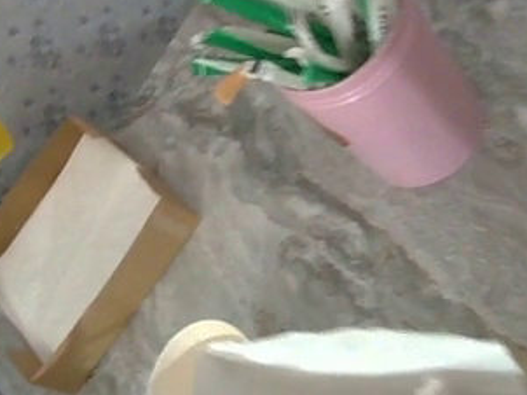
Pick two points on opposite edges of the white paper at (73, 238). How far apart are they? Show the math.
True span ≈ 20.8 cm
Endpoints: (13, 325), (128, 160)
Span in the image = sqrt((128 - 13)^2 + (325 - 160)^2) = 201 px
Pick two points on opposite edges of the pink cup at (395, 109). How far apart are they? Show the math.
True span ≈ 9.6 cm
Endpoints: (349, 148), (454, 61)
Span in the image = sqrt((454 - 349)^2 + (148 - 61)^2) = 136 px
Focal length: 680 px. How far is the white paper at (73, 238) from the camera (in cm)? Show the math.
Depth = focal length * true span / span in the image = 680 * 20.8 / 201 = 70.4 cm
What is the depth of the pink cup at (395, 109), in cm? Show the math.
Depth = focal length * true span / span in the image = 680 * 9.6 / 136 = 48.0 cm
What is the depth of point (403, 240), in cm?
52.0
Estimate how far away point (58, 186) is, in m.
0.779
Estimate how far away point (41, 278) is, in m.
0.721
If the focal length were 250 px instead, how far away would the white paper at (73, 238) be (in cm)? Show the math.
Depth = focal length * true span / span in the image = 250 * 20.8 / 201 = 25.9 cm
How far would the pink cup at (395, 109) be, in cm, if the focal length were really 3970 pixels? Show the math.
Depth = focal length * true span / span in the image = 3970 * 9.6 / 136 = 280.2 cm
